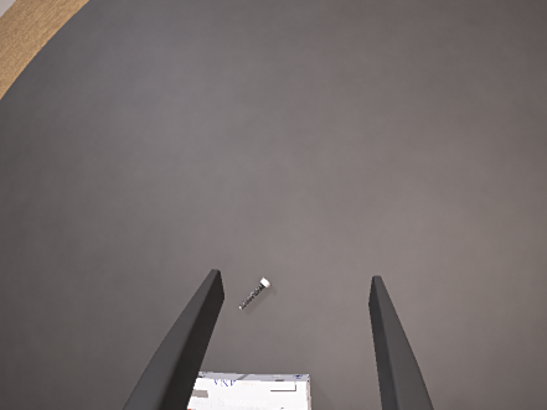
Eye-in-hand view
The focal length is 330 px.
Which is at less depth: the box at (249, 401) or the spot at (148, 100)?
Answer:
Out of the box at (249, 401) and the spot at (148, 100), closest to the camera is the box at (249, 401).
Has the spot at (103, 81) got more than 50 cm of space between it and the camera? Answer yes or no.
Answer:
no
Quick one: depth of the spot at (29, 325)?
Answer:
Seen from the camera, the spot at (29, 325) lies at a depth of 24 cm.
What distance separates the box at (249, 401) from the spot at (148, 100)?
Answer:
The 3D distance between the box at (249, 401) and the spot at (148, 100) comes to 26 cm.
